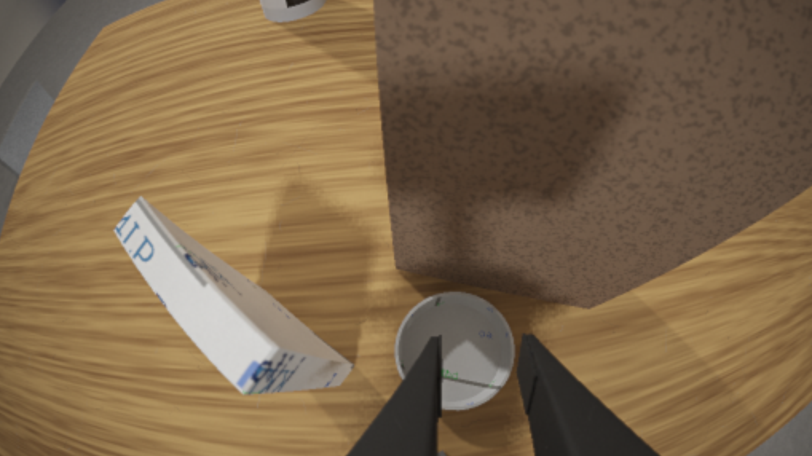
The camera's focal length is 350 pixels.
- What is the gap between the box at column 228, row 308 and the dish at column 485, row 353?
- Approx. 0.8 in.
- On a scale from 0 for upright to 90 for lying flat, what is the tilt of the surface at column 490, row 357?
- Approx. 89°.
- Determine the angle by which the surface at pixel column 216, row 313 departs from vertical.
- Approx. 90°.
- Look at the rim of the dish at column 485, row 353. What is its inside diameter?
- Approx. 2.0 in.
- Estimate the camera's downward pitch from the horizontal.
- Approx. 66°.
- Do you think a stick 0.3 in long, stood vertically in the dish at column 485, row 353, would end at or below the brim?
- Yes.
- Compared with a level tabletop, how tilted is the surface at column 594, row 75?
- Approx. 90°.
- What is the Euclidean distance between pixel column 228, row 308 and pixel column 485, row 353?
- Approx. 5.0 in.
